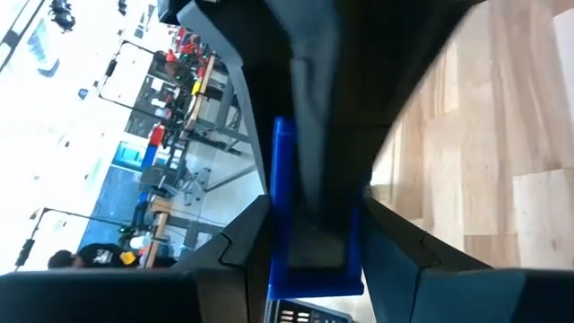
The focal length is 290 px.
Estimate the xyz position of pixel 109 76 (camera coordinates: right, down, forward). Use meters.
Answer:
(-2.249, -1.095, 3.615)

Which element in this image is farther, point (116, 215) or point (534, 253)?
point (116, 215)

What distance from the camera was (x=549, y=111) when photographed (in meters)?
0.24

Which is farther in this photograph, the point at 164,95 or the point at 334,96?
the point at 164,95

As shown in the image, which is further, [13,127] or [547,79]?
[13,127]

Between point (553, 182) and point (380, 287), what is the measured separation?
0.752 ft

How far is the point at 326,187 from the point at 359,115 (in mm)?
23

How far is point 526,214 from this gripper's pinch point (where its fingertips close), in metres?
0.22

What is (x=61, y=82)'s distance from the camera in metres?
3.42

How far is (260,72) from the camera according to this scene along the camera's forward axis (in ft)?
0.33

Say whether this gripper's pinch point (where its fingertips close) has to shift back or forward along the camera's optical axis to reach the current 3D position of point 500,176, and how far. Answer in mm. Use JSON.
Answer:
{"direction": "forward", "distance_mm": 148}

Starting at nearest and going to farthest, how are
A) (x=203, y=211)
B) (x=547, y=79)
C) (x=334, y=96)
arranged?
(x=334, y=96) < (x=547, y=79) < (x=203, y=211)

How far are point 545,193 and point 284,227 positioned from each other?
0.789 ft

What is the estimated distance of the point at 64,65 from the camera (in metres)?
3.44

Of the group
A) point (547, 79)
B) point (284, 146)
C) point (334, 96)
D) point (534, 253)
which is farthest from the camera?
point (547, 79)

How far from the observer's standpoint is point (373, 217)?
3.38 inches

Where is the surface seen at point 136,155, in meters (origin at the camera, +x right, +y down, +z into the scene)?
(-1.916, -0.103, 3.640)

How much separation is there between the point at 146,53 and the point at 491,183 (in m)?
4.32

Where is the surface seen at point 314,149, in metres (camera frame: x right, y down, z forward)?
(0.007, -0.004, 0.075)

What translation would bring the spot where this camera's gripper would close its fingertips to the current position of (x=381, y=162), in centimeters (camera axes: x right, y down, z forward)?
(11.7, -2.0, 28.9)

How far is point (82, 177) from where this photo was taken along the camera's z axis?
3.40 m

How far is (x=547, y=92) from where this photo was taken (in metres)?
0.24

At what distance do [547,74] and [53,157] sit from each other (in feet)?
13.91

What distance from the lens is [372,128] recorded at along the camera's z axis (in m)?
0.07

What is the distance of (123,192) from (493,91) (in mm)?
3965

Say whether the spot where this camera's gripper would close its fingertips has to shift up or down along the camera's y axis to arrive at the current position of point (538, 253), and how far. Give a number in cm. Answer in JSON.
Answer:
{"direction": "down", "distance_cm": 4.9}

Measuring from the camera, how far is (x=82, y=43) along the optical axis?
3.55 meters
